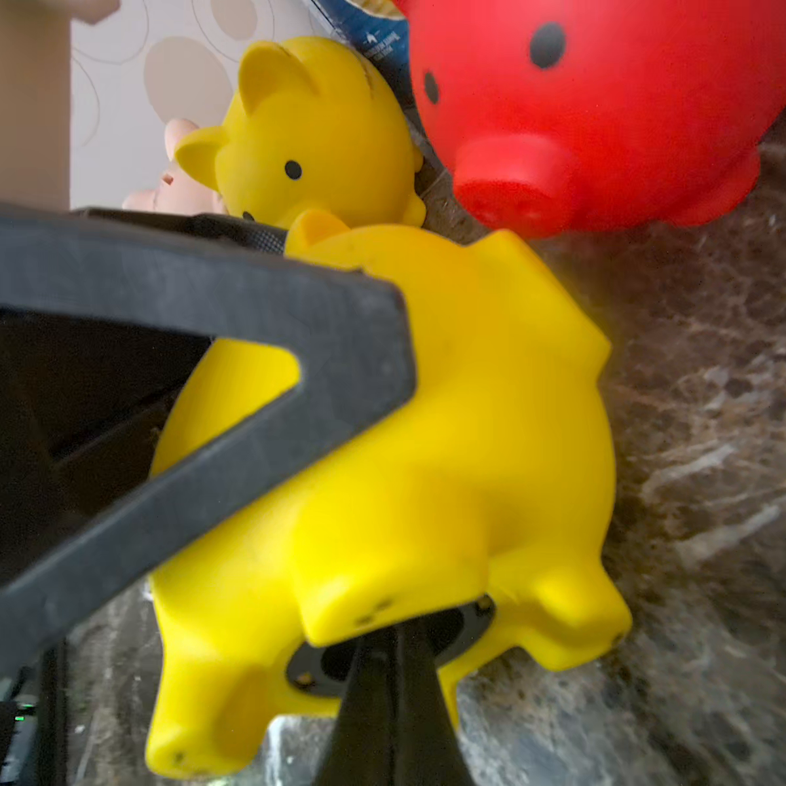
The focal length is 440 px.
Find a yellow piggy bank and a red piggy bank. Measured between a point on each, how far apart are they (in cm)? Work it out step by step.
Yellow piggy bank: at (312, 143), depth ≈ 19.2 cm
Red piggy bank: at (600, 110), depth ≈ 9.6 cm
Gap across the image ≈ 9.1 cm
Depth gap = 19.2 − 9.6 = 9.6 cm
Total distance = √(gap across the image² + depth gap²) = √(9.1² + 9.6²) = 13.2 cm
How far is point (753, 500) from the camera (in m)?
0.10
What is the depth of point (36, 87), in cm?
10.3
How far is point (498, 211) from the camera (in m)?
0.13
